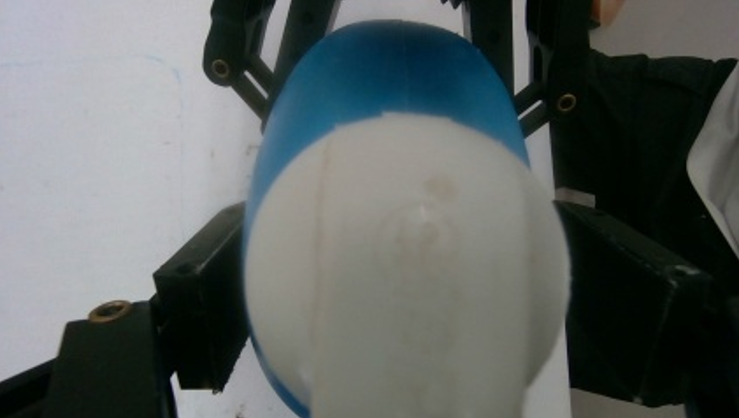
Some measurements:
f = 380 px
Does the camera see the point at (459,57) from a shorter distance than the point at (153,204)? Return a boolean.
True

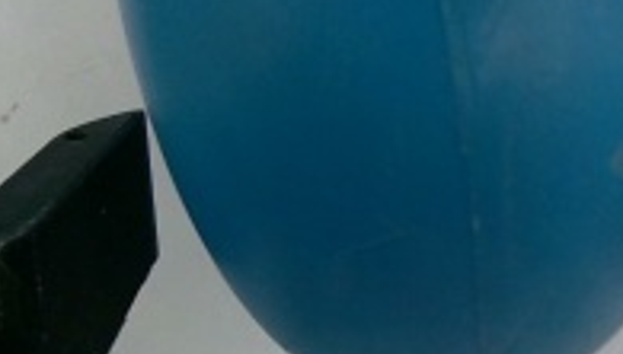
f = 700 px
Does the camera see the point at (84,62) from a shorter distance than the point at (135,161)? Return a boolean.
False

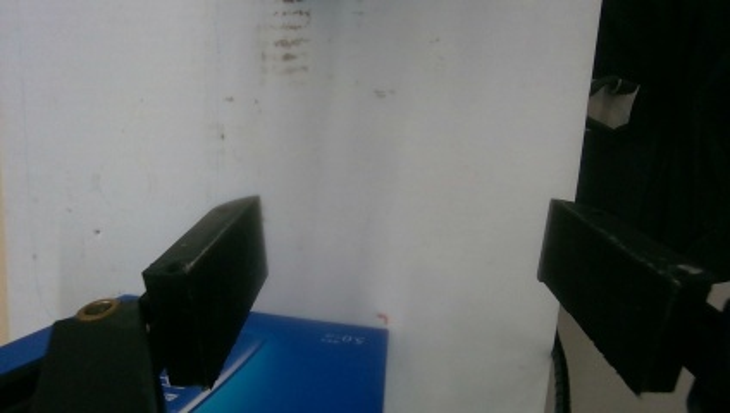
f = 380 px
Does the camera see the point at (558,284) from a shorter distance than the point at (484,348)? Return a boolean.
True

